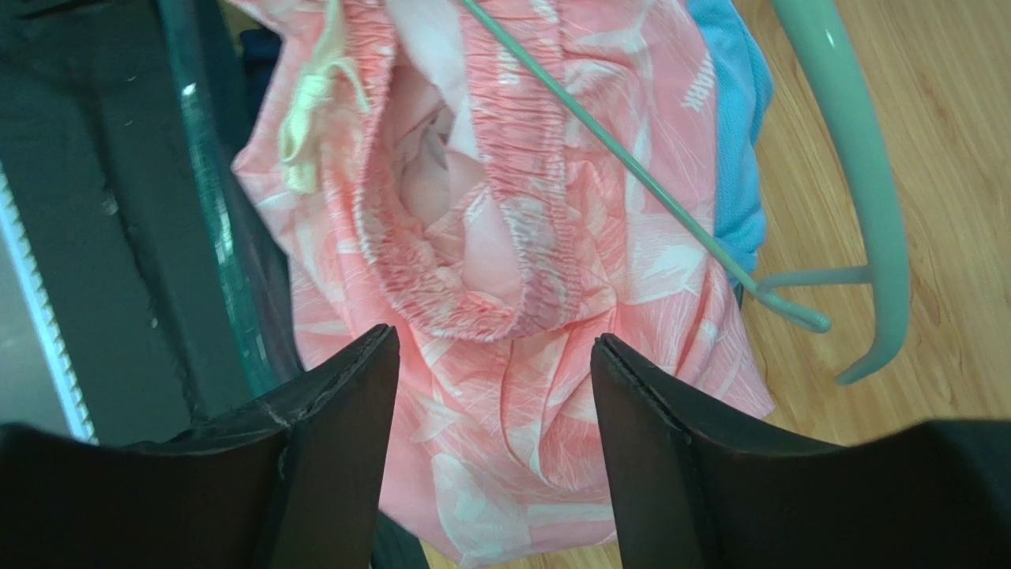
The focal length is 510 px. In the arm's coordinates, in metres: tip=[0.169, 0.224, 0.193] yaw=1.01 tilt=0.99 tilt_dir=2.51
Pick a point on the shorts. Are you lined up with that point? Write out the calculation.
Shorts: at (522, 403)
Where the gripper would land if lowered straight down: (485, 339)
Gap right in the image ≈ 0.014 m
Gap up in the image ≈ -0.024 m
Image right, in the arm's axes = (cos(yaw), sin(yaw)) = (cos(1.01), sin(1.01)) = (0.532, 0.847)
Image up, in the arm's axes = (-sin(yaw), cos(yaw)) = (-0.847, 0.532)
Move = gap right * image right + gap up * image up = 0.014 * (0.532, 0.847) + (-0.024) * (-0.847, 0.532) = (0.028, -0.001) m
New position = tip + move = (0.169, 0.224) + (0.028, -0.001) = (0.197, 0.223) m
Distance to move = sqrt(0.028^2 + (-0.001)^2) = 0.028 m
Lined up (within 0.02 m)? 0.028 >= 0.02, so no
